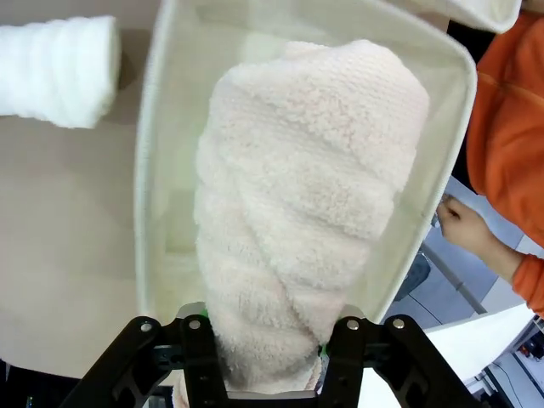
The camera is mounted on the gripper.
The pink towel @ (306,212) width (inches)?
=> about 2.4 in
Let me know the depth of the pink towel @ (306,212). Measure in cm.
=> about 8.5 cm
